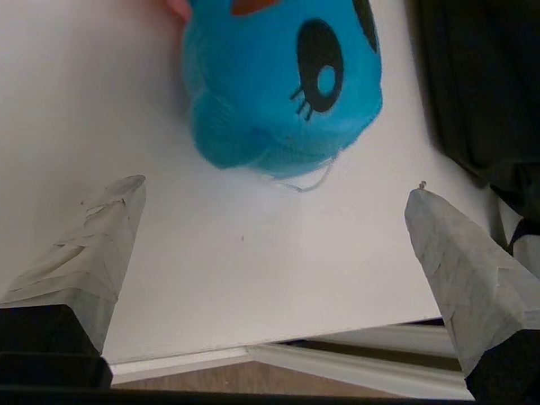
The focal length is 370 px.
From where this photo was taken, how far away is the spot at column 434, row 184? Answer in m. roughly 0.330 meters
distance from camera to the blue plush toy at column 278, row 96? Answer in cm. roughly 14.3 centimeters
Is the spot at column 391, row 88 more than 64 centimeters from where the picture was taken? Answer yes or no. no
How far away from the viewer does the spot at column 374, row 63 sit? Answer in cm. roughly 15.8 centimeters
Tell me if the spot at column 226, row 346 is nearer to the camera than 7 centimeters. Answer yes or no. no
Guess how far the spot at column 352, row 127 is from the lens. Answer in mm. roughly 160 millimeters
